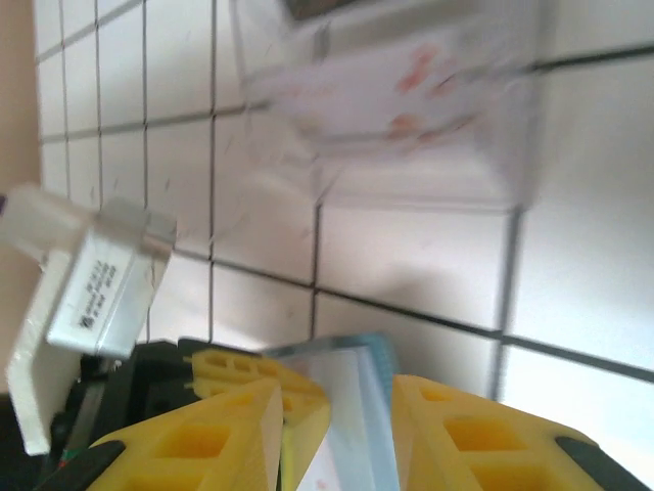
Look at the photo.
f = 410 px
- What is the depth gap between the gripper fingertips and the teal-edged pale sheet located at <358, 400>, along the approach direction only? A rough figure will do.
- ~6 cm
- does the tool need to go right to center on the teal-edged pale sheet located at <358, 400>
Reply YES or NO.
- YES
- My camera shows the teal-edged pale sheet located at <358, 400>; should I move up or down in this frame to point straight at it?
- Down
